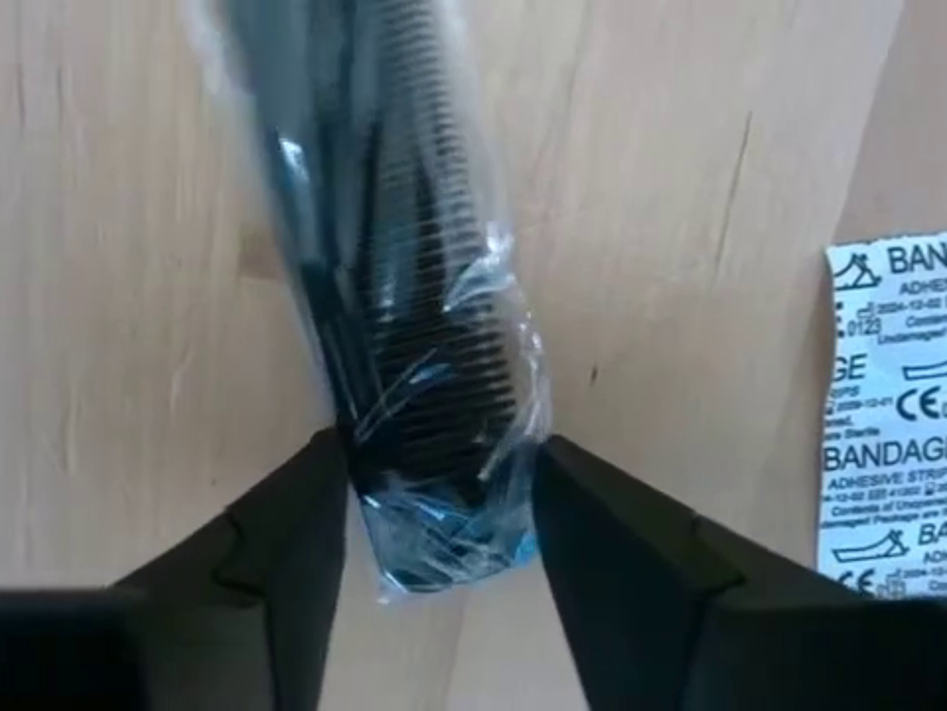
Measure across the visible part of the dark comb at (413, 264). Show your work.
Real span ~ 3.5 cm
Opposite edges: (300, 303), (511, 231)
Span in the image = sqrt((511 - 300)**2 + (303 - 231)**2) = 223 px
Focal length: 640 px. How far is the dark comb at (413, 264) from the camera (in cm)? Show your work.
Distance from the camera = focal length * real span / span in the image = 640 * 3.5 / 223 = 10.0 cm
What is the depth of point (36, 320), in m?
0.10
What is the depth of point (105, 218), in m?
0.10
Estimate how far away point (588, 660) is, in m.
0.08
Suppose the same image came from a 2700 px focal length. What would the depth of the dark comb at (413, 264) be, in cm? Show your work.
Distance from the camera = focal length * real span / span in the image = 2700 * 3.5 / 223 = 42.4 cm
